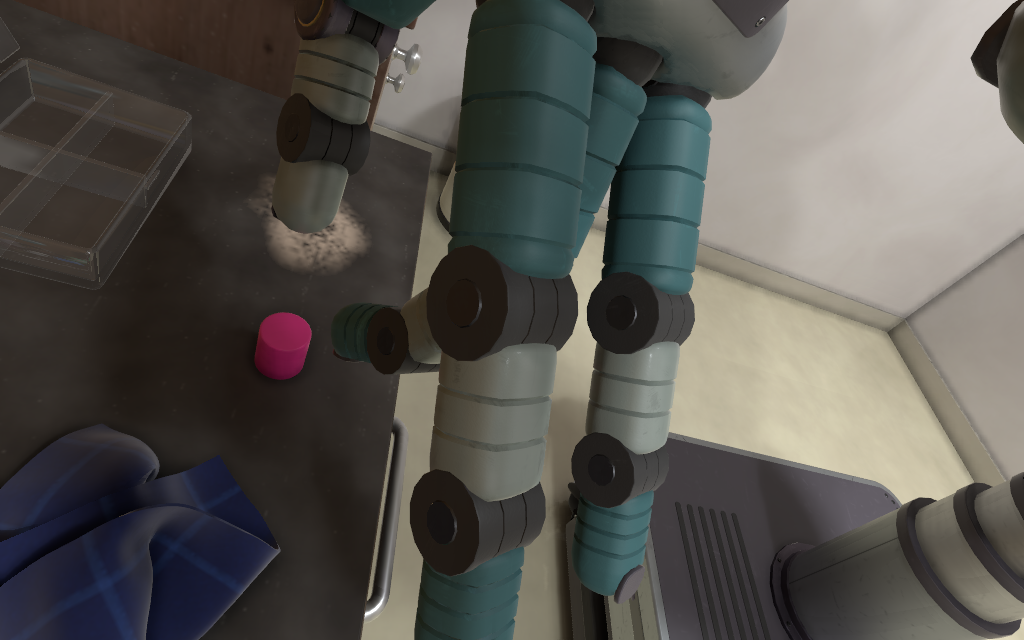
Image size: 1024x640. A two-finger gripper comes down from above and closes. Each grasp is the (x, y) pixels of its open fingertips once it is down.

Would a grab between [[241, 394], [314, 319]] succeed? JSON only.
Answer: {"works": true}

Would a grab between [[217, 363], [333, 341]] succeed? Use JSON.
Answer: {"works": true}

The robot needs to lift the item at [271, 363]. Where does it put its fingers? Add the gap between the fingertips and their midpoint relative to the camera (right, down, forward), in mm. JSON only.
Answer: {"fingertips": [[231, 346], [325, 362]], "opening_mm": 46, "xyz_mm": [-121, 18, 301]}

